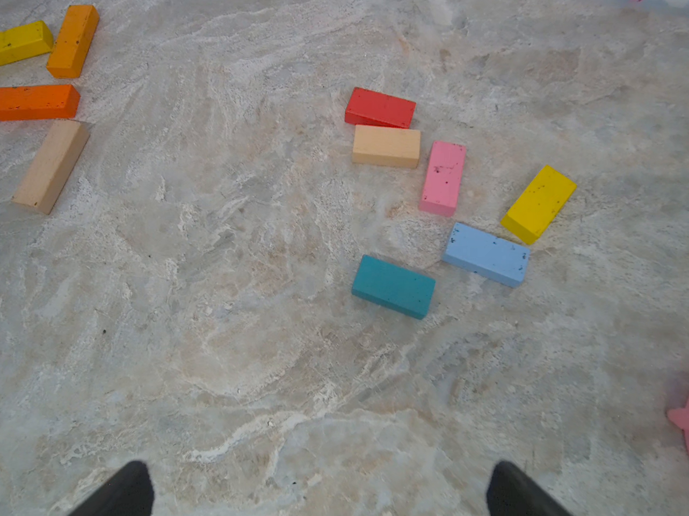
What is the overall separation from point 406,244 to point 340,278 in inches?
2.49

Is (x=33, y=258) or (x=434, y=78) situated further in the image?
(x=434, y=78)

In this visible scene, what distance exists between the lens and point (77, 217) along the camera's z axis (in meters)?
0.32

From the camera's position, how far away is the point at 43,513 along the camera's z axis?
0.761 ft

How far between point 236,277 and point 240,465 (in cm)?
13.5

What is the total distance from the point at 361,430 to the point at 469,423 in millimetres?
78

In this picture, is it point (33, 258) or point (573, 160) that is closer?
point (33, 258)

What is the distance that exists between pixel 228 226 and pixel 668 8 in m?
0.51

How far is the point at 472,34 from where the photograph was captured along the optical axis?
0.41 m

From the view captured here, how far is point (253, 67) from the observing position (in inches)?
15.15

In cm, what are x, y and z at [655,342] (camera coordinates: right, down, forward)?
(23.6, 6.1, 28.6)

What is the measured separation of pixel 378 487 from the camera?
24.5 cm

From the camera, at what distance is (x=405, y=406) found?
26.5 centimetres

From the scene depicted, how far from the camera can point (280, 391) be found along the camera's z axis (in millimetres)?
266

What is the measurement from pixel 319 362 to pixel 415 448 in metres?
0.09

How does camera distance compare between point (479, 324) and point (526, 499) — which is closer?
point (526, 499)

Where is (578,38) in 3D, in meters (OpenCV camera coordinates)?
(0.243, -0.213, 0.404)

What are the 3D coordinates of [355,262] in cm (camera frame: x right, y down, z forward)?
(0.8, 0.4, 30.6)

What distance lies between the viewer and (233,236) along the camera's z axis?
31.2 centimetres

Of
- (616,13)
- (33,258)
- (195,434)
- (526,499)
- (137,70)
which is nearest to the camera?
(526,499)

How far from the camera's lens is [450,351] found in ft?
0.92

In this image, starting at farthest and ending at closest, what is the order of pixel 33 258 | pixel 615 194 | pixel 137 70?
pixel 137 70 > pixel 615 194 > pixel 33 258

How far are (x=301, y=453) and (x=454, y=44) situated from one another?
0.40 metres
